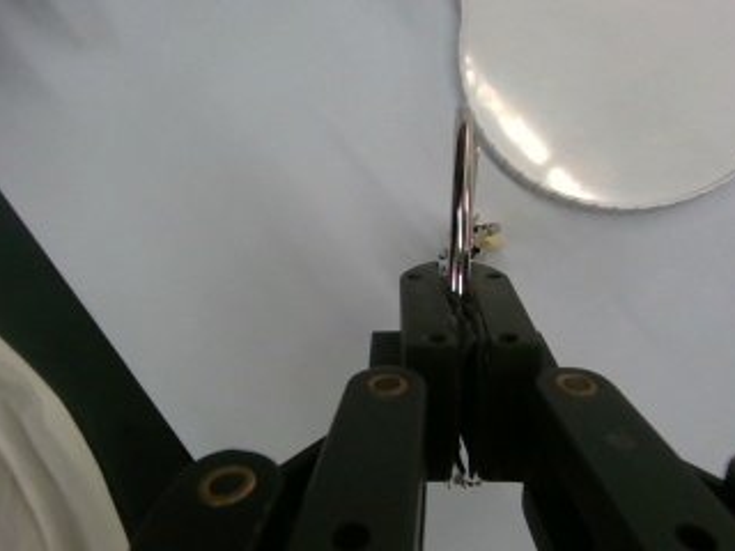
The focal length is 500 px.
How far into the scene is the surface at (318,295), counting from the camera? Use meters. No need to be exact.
0.29 meters.
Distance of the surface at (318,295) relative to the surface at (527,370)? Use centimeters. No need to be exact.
22 centimeters.
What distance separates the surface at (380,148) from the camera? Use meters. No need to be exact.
0.28 meters.
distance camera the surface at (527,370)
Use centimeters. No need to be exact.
8 centimeters.
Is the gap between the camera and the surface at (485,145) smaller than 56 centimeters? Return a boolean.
True
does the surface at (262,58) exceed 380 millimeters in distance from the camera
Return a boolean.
False
